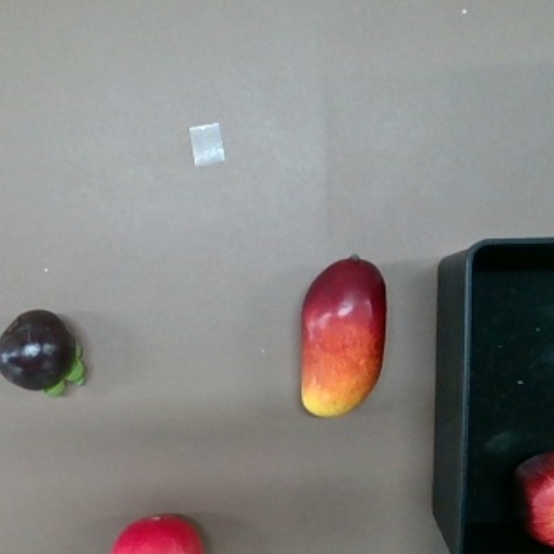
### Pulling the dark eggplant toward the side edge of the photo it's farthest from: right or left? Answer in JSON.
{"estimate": "right"}

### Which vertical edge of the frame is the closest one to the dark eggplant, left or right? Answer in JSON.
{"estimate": "left"}

